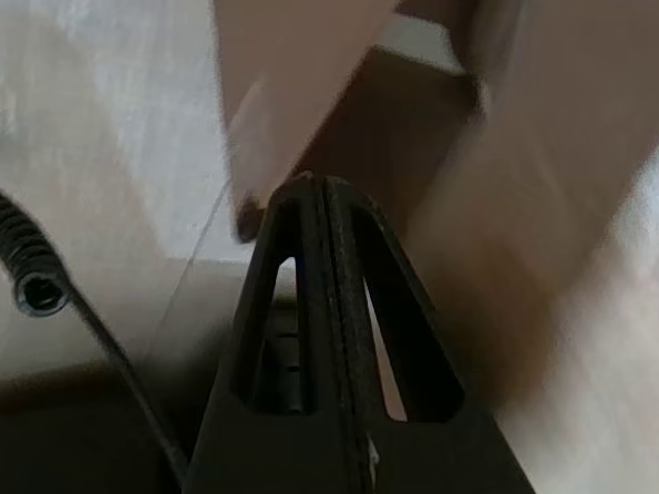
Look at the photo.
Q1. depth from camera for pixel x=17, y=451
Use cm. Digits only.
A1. 48.1

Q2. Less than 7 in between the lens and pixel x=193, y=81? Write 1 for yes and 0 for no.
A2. 0

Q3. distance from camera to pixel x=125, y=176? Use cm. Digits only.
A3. 38.5

